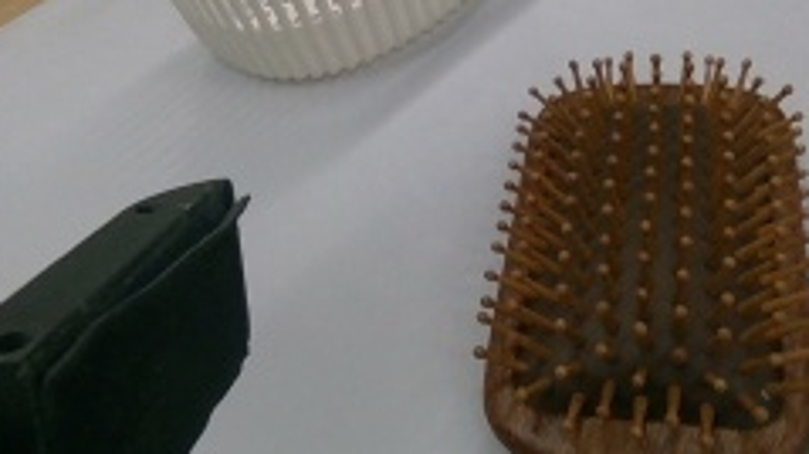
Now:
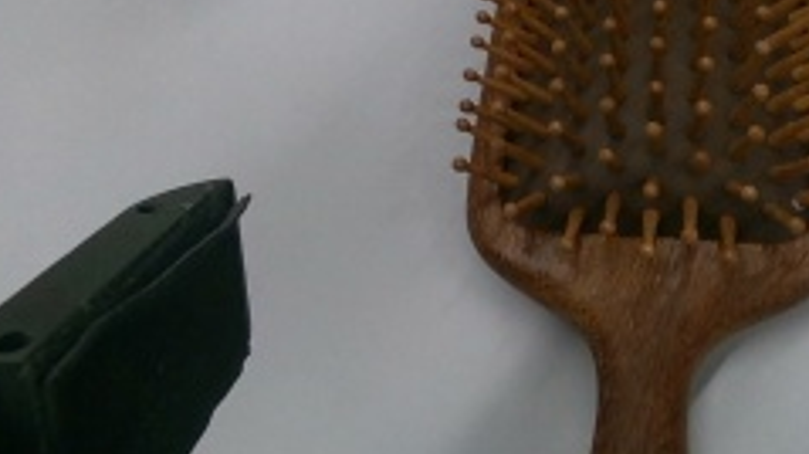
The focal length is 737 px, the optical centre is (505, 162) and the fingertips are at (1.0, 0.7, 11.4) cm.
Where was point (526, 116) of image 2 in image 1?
[536, 313]
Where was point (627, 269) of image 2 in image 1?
[621, 449]
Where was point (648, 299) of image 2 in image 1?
out of view
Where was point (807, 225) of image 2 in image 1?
[772, 414]
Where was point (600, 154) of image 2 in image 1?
[596, 348]
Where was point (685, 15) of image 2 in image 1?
[669, 230]
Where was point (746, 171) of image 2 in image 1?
[721, 365]
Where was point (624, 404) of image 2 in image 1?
out of view
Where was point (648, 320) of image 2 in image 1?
out of view
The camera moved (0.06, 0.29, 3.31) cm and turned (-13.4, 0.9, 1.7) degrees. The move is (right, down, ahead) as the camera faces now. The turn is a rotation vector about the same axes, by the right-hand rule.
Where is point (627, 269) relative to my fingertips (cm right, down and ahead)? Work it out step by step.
Same point in image 1: (621, 449)
Lens distortion: small
With the camera's turn undone = (621, 449) rotated by (13.4, -0.9, -1.7) degrees = (608, 260)
Shift in x = 608 − 627 = -19 px
Pixels from centre = 608 − 505 = 103 px
Depth = (focal length × move right − pixels from centre × move ahead) ÷ shift = (737 × 0.06 − 103 × 3.31) ÷ (-19) = (44.22 − 340.93) ÷ (-19) = -296.71 ÷ (-19) = 15.6 cm
Right of the camera = (x − centre x) × depth ÷ focal length = (627 − 505) × 15.6 ÷ 737 = 2.6 cm
Down from the camera = (y − centre y) × depth ÷ focal length = (269 − 162) × 15.6 ÷ 737 = 2.3 cm
From the fingertips = (right, down, depth) − fingertips = (2.6, 2.3, 15.6) − (1.0, 0.7, 11.4) = (1.6, 1.6, 4.2) cm
Between the fingers? no
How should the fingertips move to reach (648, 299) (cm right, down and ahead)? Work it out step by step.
Same point in image 1: out of view, so can't triangulate
Estimated depth ≈ 14.5 cm
Right of the camera = (x − centre x) × depth ÷ focal length = (648 − 505) × 14.5 ÷ 737 = 2.8 cm
Down from the camera = (y − centre y) × depth ÷ focal length = (299 − 162) × 14.5 ÷ 737 = 2.7 cm
From the fingertips = (right, down, depth) − fingertips = (2.8, 2.7, 14.5) − (1.0, 0.7, 11.4) = (1.8, 2.0, 3.1) cm
Between the fingers? no
